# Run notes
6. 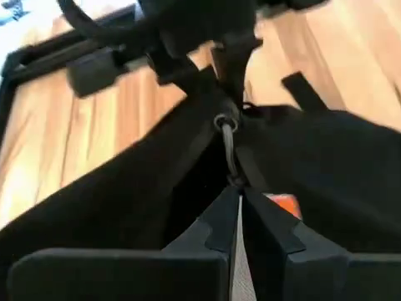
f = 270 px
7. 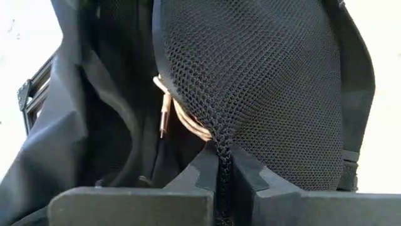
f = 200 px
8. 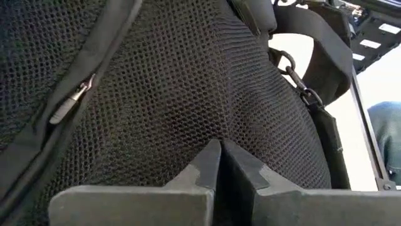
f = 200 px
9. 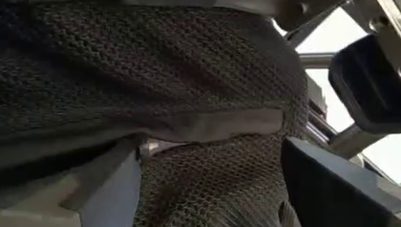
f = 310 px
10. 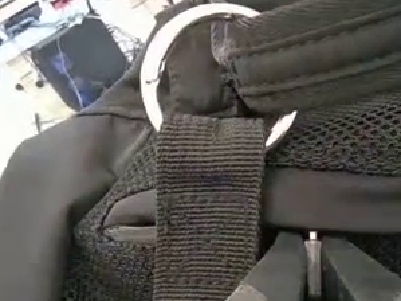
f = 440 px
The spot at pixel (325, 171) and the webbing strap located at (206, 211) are 1.4 inches apart.
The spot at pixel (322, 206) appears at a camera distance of 4.5 inches.
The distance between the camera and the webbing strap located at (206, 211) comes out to 4.7 inches.
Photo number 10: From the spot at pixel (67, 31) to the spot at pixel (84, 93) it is 16.0 inches.
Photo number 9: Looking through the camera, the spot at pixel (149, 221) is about 4.5 inches away.
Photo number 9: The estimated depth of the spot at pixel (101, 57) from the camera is 3.7 inches.
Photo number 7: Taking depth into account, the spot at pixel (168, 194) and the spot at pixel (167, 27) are 3.3 inches apart.
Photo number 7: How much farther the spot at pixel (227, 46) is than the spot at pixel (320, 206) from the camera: 3.3 inches.
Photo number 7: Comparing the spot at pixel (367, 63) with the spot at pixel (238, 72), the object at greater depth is the spot at pixel (367, 63).
